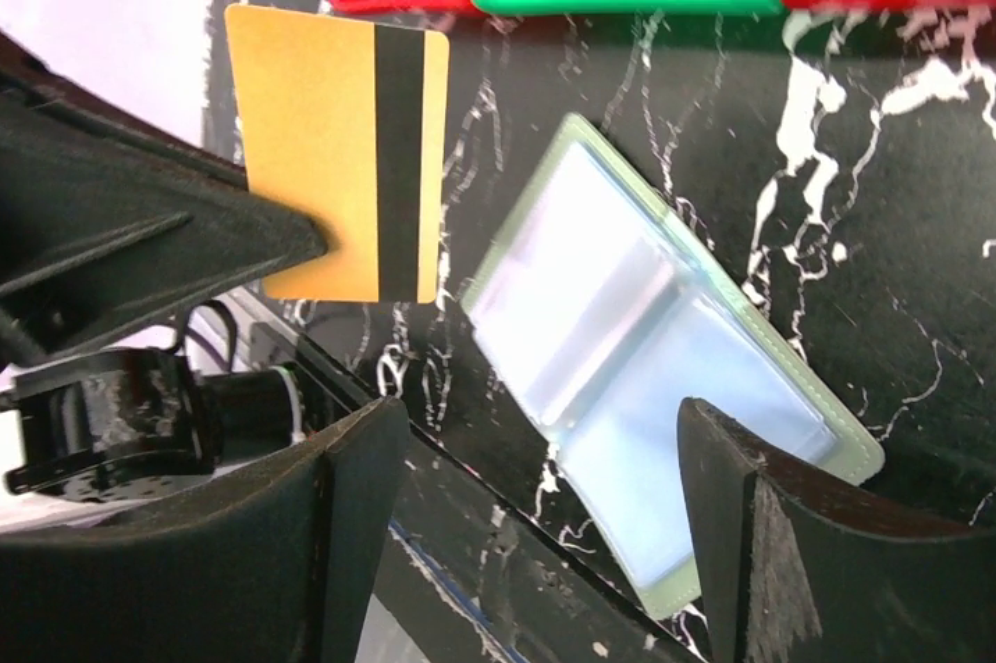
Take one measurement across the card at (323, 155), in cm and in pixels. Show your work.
Physical size ≈ 5.3 cm
Endpoints: (244, 151), (441, 161)
Size in pixels = √((441 - 244)² + (161 - 151)²) = 197 px
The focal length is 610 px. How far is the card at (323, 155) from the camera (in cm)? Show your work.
Depth = focal length · physical size / size in pixels = 610 · 5.3 / 197 = 16.4 cm
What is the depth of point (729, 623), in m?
0.108
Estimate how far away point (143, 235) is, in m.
0.160
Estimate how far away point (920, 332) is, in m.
0.154
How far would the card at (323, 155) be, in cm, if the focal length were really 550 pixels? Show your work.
Depth = focal length · physical size / size in pixels = 550 · 5.3 / 197 = 14.8 cm
